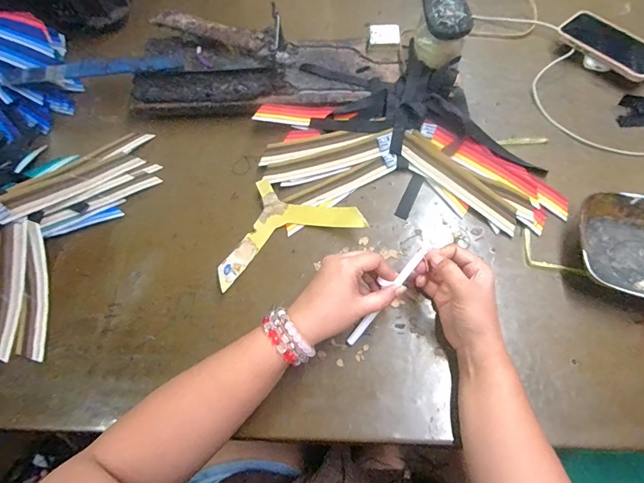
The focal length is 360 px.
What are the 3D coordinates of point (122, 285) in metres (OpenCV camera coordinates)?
(-0.255, 0.056, 0.478)

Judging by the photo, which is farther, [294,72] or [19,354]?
[294,72]

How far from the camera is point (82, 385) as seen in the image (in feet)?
1.39

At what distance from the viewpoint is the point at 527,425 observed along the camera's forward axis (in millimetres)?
300

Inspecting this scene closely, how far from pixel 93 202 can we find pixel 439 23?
0.53 meters

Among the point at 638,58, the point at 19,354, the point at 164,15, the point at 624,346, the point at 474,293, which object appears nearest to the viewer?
the point at 474,293

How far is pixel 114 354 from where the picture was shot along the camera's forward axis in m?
0.44

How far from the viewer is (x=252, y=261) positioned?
0.47m

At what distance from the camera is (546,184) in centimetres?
46.7

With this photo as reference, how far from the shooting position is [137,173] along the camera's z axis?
55.8 centimetres

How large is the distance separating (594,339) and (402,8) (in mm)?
652

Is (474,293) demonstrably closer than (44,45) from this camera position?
Yes

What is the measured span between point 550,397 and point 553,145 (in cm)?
34.1

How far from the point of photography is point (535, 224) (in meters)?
0.44

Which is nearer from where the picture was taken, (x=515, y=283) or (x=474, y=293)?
(x=474, y=293)

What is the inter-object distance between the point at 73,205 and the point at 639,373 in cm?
72.4

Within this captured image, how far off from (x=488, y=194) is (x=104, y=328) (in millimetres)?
510

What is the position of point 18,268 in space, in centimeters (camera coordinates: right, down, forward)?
(-38.6, 3.5, 48.1)

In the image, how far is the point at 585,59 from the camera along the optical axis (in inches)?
22.03

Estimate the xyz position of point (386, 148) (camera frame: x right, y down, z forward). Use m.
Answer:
(0.092, -0.132, 0.509)

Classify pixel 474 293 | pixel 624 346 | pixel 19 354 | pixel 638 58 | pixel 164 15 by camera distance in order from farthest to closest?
pixel 164 15 > pixel 638 58 > pixel 19 354 > pixel 624 346 > pixel 474 293

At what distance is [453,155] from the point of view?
49.2cm

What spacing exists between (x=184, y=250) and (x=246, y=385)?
22.2 centimetres
